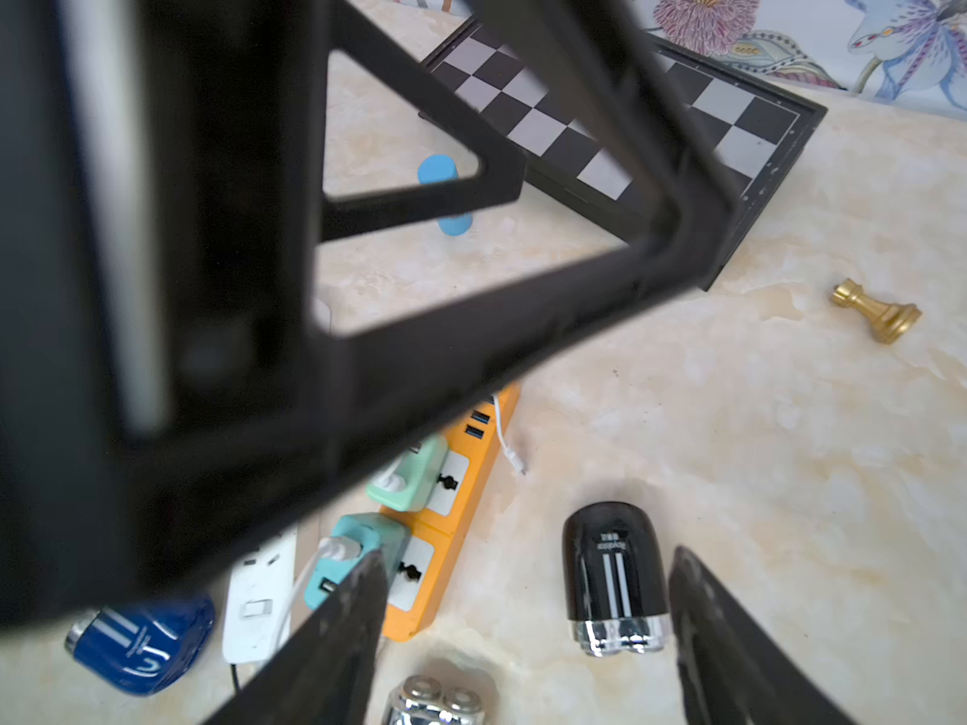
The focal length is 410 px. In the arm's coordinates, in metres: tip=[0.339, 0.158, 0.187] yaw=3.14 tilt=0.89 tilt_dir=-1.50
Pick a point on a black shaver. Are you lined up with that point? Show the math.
Black shaver: pixel (611, 577)
Spot straight below the gripper: (554, 558)
Error right in the picture ≈ 0.032 m
Error up in the picture ≈ -0.007 m
Picture right, in the arm's axes = (cos(yaw), sin(yaw)) = (cos(3.14), sin(3.14)) = (-1.000, 0.002)
Picture up, in the arm's axes = (-sin(yaw), cos(yaw)) = (-0.002, -1.000)
Move = error right × picture right + error up × picture up = 0.032 × (-1.000, 0.002) + (-0.007) × (-0.002, -1.000) = (-0.032, 0.007) m
Goal = tip + move = (0.339, 0.158) + (-0.032, 0.007) = (0.307, 0.165) m
Distance to move = √((-0.032)² + 0.007²) = 0.033 m
Lined up (within 0.02 m)? 0.033 ≥ 0.02, so no
